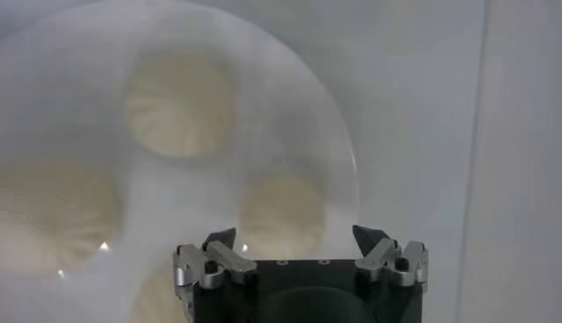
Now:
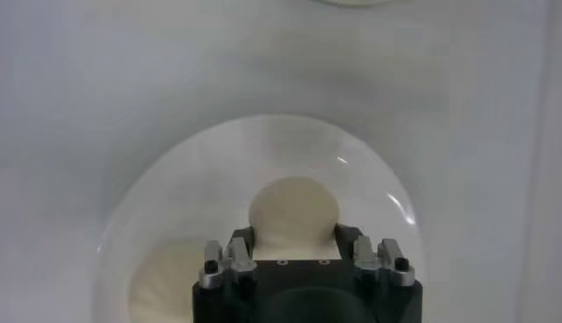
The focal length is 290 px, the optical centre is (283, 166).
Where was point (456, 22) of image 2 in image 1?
out of view
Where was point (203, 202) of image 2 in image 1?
[83, 105]
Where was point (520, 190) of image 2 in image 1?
[463, 123]
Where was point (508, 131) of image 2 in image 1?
[452, 59]
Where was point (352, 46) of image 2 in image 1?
out of view
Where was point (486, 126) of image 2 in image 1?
[428, 51]
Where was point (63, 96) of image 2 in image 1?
out of view
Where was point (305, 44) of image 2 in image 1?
out of view
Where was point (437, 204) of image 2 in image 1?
[376, 131]
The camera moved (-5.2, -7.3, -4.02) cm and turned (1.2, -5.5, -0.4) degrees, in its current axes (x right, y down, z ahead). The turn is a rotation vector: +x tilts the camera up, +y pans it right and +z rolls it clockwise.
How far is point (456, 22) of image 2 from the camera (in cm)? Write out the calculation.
Match in image 1: out of view, so can't triangulate
Estimated depth ≈ 33.4 cm
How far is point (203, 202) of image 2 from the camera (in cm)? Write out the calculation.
Match in image 1: (83, 105)
Lens distortion: small
Without the rotation = (83, 105) rotated by (-1.2, 5.5, 0.4) degrees = (123, 113)
Shift in y = 113 - 202 = -89 px
Pixels from centre = 113 - 166 = -53 px
Depth = (focal length · move down - pixels from centre · move ahead) / shift = (290 · (-7.3) - (-53) · (-4.02)) / (-89) = (-2117 - 213.06) / (-89) = -2330.06 / (-89) = 26.2 cm
